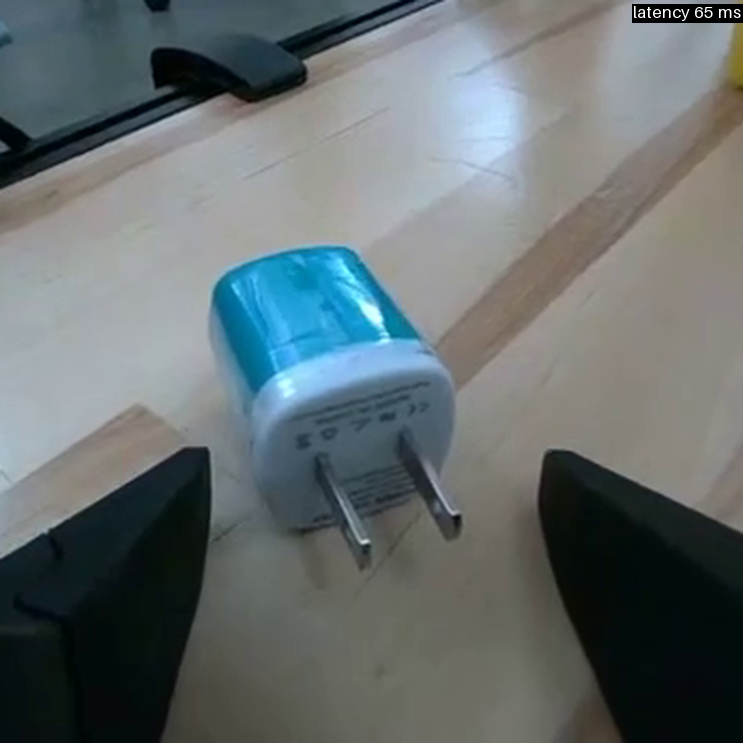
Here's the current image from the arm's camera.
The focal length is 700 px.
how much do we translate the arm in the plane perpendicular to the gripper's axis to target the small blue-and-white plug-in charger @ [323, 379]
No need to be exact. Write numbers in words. One centimetre left / two centimetres up
